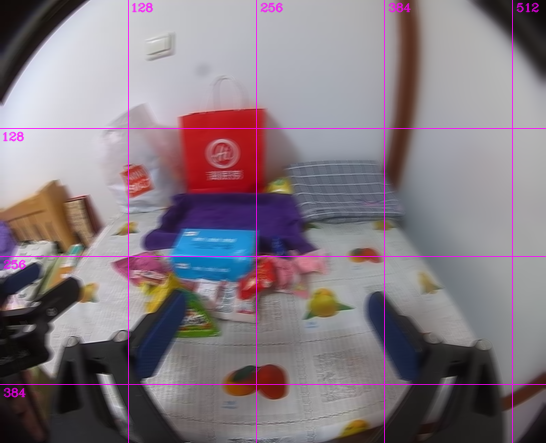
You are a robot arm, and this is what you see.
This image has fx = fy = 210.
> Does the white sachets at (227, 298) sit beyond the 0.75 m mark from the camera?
No.
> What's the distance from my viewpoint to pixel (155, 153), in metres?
About 0.477 m.
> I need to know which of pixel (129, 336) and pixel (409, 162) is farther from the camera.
Pixel (409, 162).
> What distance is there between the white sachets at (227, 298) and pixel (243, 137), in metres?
About 0.403 m.
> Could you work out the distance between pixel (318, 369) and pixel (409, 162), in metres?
About 0.701 m.
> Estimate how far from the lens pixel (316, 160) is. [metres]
About 0.681 m.
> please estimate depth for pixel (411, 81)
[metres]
About 0.458 m.
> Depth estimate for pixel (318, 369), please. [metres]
About 0.246 m.
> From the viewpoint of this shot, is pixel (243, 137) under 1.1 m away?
Yes.
